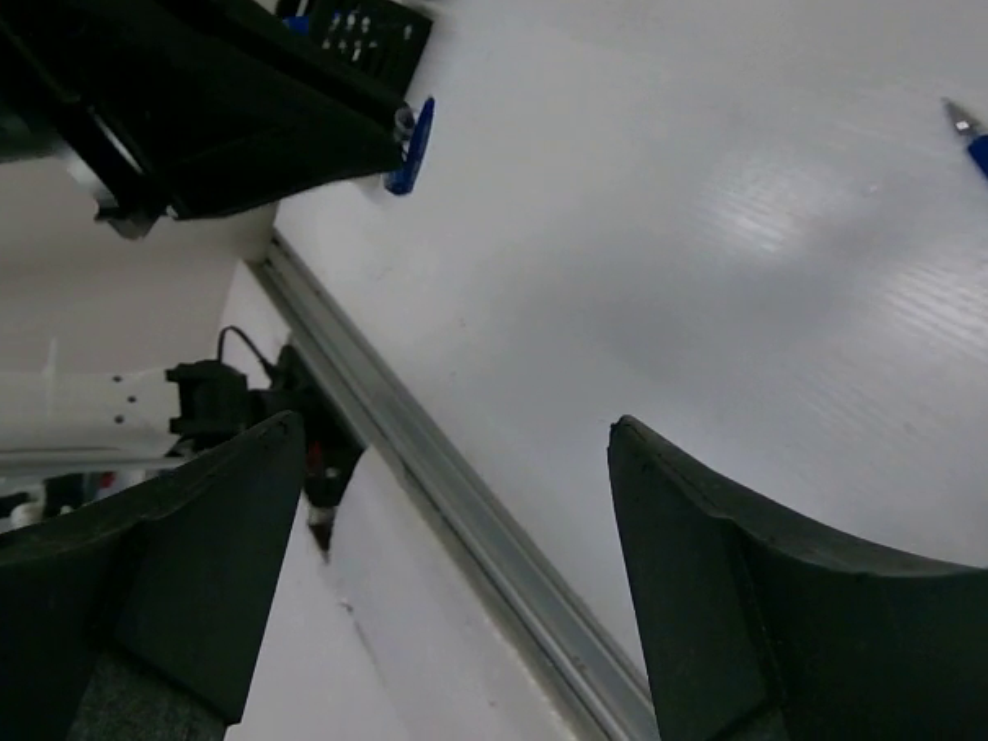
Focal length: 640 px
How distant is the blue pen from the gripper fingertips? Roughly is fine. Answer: 26 centimetres
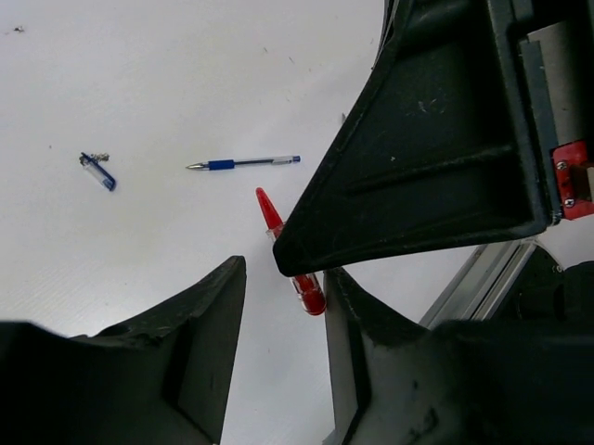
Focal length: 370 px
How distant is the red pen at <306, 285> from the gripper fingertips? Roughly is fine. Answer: 2 centimetres
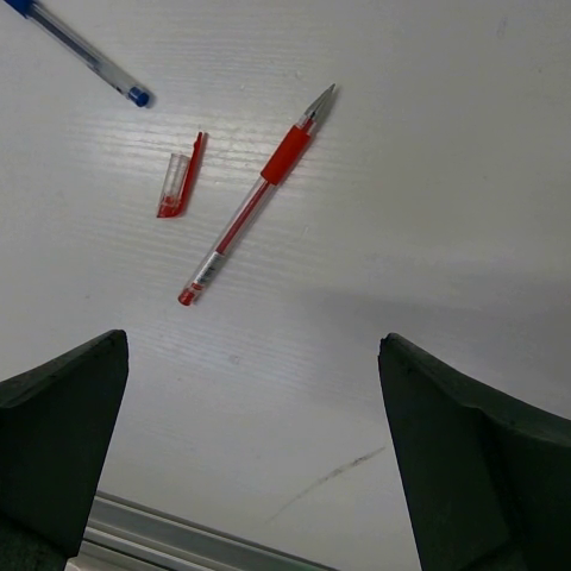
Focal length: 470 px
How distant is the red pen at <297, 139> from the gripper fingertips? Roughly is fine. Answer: 12 centimetres
